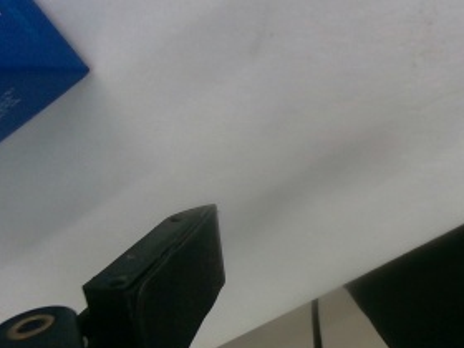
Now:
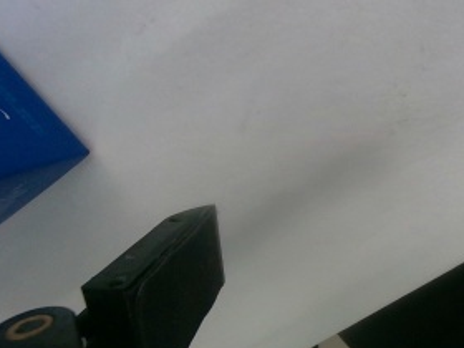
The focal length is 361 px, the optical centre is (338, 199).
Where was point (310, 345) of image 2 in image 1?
[314, 294]
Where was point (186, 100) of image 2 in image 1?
[193, 17]
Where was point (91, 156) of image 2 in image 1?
[92, 75]
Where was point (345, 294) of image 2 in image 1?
[353, 241]
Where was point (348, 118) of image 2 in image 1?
[367, 47]
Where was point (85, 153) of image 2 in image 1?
[84, 70]
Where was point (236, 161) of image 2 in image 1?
[244, 89]
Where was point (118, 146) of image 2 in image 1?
[120, 66]
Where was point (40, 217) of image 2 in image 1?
[38, 141]
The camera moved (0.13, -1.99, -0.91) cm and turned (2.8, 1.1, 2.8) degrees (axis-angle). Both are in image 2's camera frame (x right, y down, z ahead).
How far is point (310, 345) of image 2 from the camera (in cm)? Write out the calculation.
In image 1: (314, 294)
Lens distortion: small
Corrected for the turn = (314, 294) rotated by (-2.8, -1.1, -2.8) degrees = (312, 315)
Disparity in y = 315 − 345 = -30 px
Pixels from centre = 315 − 199 = 116 px
Depth = (focal length × move down − pixels from centre × move ahead) ÷ disparity = (361 × (-1.99) − 116 × (-0.91)) ÷ (-30) = (-718.39 − (-105.56)) ÷ (-30) = -612.83 ÷ (-30) = 20.4 cm
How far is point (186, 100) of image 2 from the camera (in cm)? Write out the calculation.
In image 1: (193, 17)
Lens distortion: small
Corrected for the turn = (193, 17) rotated by (-2.8, -1.1, -2.8) degrees = (180, 45)
Disparity in y = 45 − 100 = -55 px
Pixels from centre = 45 − 199 = -154 px
Depth = (focal length × move down − pixels from centre × move ahead) ÷ disparity = (361 × (-1.99) − (-154) × (-0.91)) ÷ (-55) = (-718.39 − 140.14) ÷ (-55) = -858.53 ÷ (-55) = 15.6 cm
